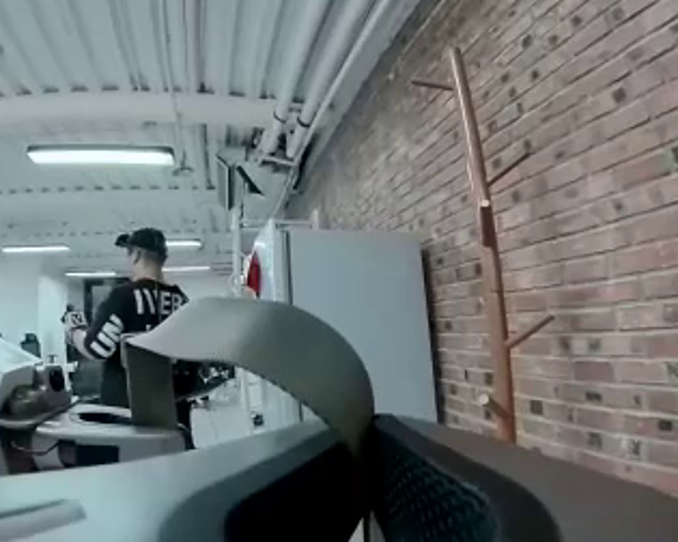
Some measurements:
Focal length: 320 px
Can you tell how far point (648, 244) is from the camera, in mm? About 470 millimetres
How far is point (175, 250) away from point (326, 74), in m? About 3.703 metres
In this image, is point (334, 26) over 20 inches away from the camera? Yes
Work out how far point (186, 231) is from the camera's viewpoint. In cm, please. About 451.3 centimetres
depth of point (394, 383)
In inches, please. About 40.7 inches
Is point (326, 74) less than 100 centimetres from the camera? No
